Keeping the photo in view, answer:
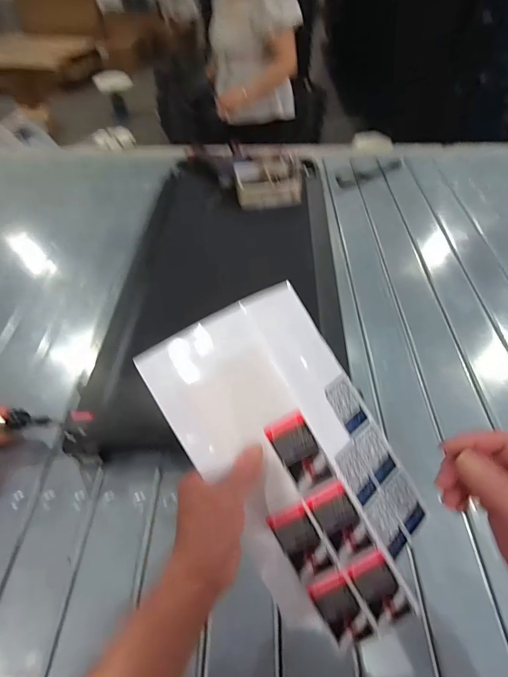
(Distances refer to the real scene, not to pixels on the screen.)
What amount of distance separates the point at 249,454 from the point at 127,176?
146.2 cm

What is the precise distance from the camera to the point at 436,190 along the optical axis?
1318mm

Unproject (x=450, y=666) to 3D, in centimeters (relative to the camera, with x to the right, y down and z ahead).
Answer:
(25.2, 42.1, 49.4)

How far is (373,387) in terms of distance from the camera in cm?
76.8

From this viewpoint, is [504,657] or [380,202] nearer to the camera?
[504,657]

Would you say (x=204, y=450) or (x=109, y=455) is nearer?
(x=204, y=450)

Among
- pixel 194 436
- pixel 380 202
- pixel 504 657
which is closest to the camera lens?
pixel 194 436

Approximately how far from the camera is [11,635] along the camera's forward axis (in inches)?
20.75

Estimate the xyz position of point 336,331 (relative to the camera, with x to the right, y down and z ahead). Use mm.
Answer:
(167, -13, 776)

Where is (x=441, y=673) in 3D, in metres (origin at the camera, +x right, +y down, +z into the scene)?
(0.240, 0.429, 0.492)

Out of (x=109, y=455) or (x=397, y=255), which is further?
(x=397, y=255)

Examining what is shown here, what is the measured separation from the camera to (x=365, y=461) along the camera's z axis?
35.5 centimetres

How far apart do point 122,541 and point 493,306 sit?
967 millimetres

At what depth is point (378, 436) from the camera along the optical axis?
376mm

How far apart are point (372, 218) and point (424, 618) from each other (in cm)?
102.7

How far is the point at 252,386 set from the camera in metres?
0.318

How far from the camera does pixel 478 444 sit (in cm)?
26.5

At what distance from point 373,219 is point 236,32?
1.026m

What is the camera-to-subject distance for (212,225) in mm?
1155

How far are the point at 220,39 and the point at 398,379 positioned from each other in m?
1.618

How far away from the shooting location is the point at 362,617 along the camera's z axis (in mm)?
322

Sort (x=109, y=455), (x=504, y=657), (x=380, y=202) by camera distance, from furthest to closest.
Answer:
(x=380, y=202) > (x=109, y=455) > (x=504, y=657)

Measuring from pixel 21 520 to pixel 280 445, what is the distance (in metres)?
0.540
